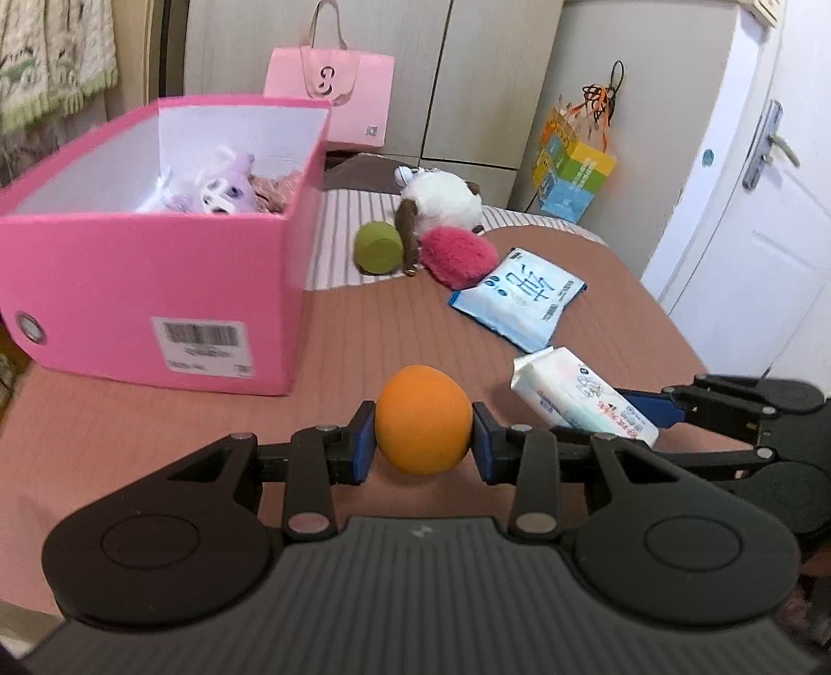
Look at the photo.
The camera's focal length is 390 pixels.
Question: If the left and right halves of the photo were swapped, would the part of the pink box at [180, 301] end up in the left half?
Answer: no

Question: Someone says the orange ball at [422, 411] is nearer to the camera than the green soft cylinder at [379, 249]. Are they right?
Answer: yes

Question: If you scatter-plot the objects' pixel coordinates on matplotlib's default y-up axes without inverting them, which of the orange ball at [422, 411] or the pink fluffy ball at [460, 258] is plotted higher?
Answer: the orange ball

